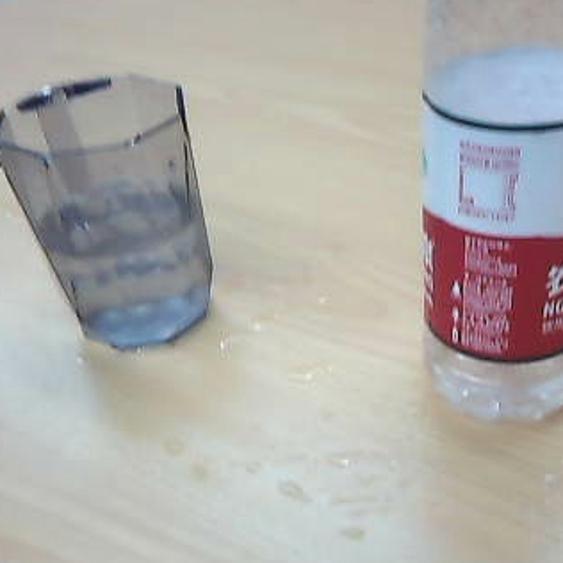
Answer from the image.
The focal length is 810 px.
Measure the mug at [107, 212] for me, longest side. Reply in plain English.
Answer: Roughly 121 mm at its longest.
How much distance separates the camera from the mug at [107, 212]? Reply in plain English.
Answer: 329 mm or so.
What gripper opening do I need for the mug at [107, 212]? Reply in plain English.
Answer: 73 mm or so.
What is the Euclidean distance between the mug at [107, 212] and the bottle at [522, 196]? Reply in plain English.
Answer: The distance is about 171 mm.
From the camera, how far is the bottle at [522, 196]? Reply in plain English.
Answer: 244 mm from the camera.
